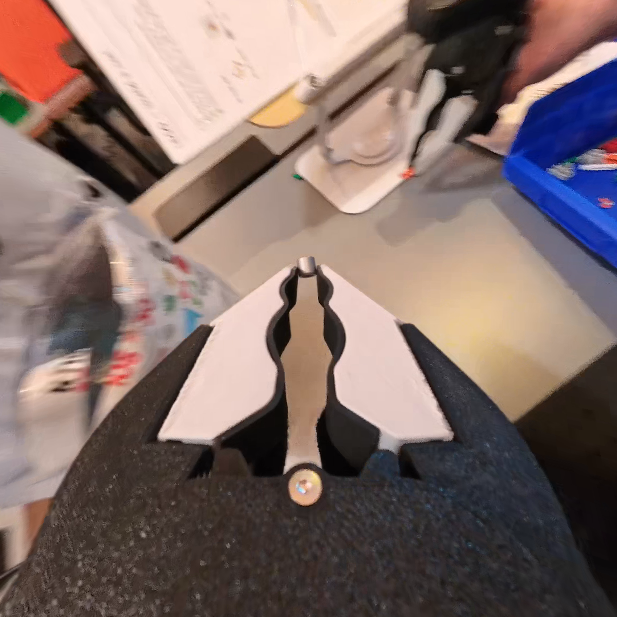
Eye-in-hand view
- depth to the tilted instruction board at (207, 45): 27.4cm
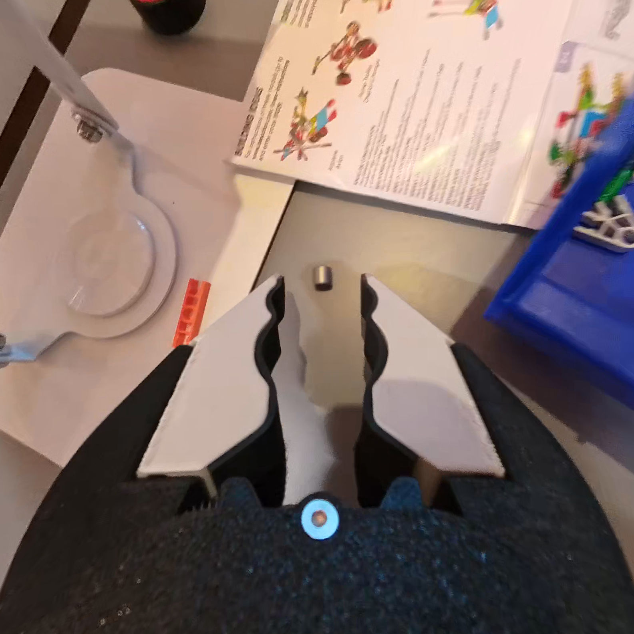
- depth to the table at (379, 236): 16.4cm
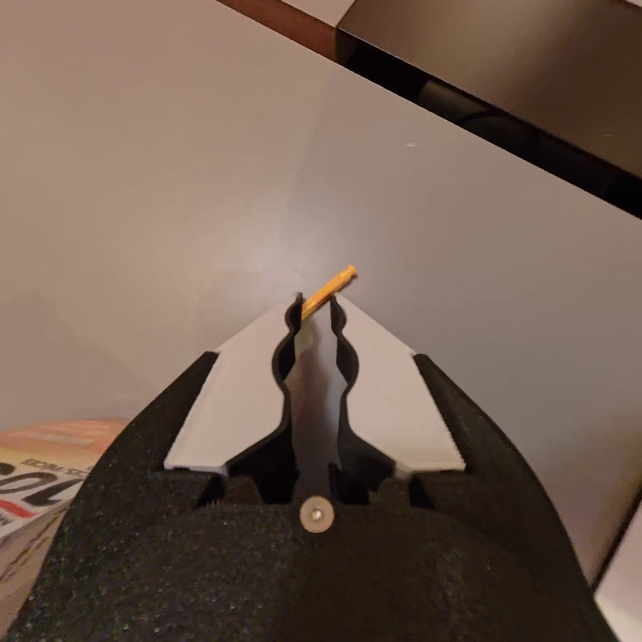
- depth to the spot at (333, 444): 14.3cm
